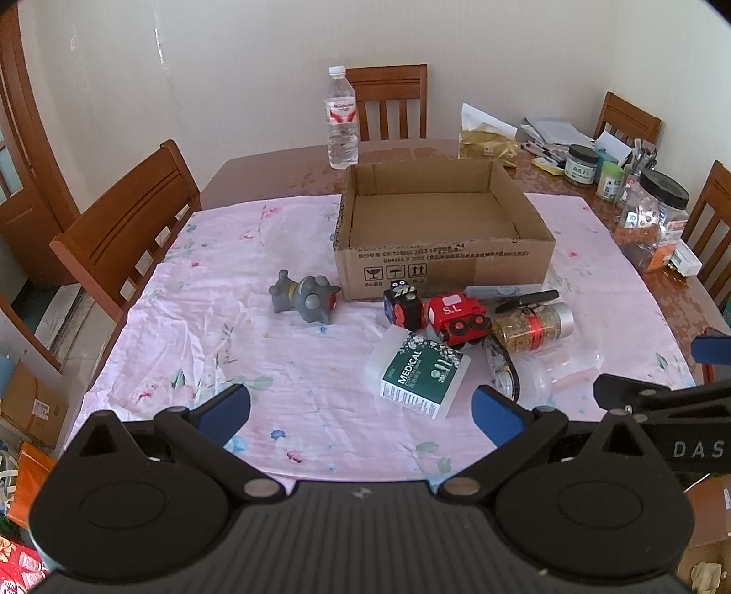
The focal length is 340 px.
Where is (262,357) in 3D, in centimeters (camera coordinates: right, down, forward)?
(-10.6, 5.4, 35.2)

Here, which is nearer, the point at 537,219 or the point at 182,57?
the point at 537,219

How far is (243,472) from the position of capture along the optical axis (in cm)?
6.4

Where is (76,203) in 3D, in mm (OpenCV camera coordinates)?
(-1692, -613, 1421)

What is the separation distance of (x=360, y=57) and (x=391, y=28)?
0.180 meters

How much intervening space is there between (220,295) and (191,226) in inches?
9.03

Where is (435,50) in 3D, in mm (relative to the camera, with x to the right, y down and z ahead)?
(299, -1029, 1063)

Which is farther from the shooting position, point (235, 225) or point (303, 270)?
point (235, 225)

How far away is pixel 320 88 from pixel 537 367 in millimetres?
1359

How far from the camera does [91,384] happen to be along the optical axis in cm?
33.4

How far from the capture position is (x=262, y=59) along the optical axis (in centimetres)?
107.1

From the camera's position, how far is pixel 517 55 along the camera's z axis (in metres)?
1.038

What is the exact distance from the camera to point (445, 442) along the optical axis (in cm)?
27.3

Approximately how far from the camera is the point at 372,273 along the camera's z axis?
1.195 feet

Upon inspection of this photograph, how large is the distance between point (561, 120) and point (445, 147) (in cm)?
103.2

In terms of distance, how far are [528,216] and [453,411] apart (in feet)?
0.897

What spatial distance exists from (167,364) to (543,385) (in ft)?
1.285

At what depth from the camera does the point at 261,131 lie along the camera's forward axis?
1.304m

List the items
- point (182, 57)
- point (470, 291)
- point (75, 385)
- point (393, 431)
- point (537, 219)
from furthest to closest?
point (75, 385) > point (182, 57) > point (537, 219) > point (470, 291) > point (393, 431)

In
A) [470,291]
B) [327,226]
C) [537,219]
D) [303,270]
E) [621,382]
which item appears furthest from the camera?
[327,226]

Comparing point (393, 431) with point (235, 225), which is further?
point (235, 225)

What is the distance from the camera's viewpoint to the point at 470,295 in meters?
0.334

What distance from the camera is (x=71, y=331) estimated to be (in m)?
1.451
